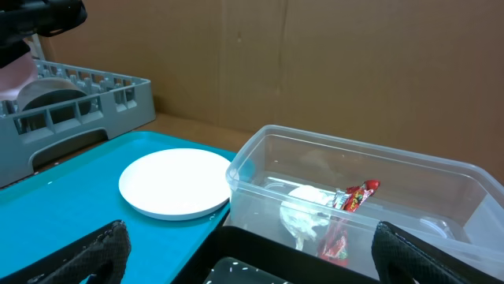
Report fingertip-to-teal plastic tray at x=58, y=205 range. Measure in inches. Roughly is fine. ~15 inches
